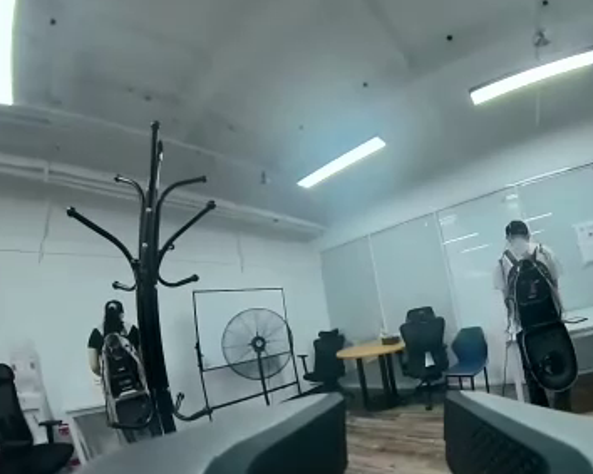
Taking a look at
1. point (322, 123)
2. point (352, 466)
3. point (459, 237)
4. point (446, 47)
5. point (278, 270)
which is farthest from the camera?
point (278, 270)

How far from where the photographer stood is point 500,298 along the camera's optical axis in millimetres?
2169

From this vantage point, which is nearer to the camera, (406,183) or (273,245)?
(406,183)

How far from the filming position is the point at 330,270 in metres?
4.274

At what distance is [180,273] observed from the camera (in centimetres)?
325.4

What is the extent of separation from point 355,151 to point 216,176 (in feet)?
7.105

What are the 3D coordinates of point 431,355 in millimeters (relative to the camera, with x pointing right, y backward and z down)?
(1361, -2224, 1276)

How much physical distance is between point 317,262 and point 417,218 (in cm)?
202.5

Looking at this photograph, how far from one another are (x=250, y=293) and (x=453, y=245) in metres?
2.678

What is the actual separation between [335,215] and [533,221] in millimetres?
3024

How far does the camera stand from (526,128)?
214.3 centimetres

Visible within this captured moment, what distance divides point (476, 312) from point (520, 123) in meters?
2.497

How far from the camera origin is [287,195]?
447.7 centimetres

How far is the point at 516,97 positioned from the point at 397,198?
2119 mm

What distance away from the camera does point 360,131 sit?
11.151ft

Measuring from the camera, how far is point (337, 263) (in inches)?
164.54

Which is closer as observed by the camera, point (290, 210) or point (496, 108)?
point (496, 108)

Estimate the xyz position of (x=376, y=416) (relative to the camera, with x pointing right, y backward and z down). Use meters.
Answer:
(0.735, -2.267, 1.958)

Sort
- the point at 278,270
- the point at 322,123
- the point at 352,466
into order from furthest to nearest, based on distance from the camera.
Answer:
the point at 278,270 > the point at 322,123 > the point at 352,466

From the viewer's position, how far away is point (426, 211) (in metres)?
3.070

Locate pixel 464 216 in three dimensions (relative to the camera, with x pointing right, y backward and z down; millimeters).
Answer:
(2022, -2653, -307)

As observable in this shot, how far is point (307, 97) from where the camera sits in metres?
2.998

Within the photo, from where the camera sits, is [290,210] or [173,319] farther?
[290,210]
